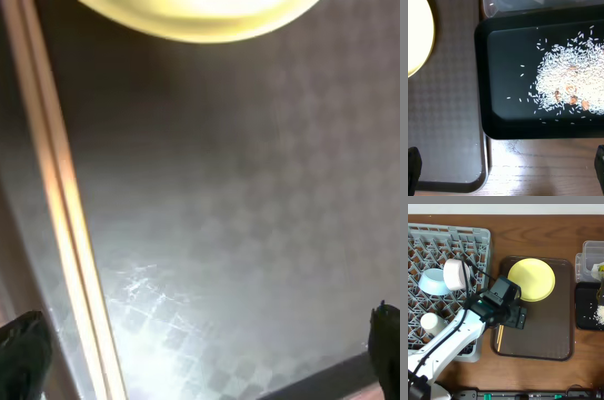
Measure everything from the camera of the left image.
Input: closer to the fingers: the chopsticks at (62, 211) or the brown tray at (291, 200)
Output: chopsticks
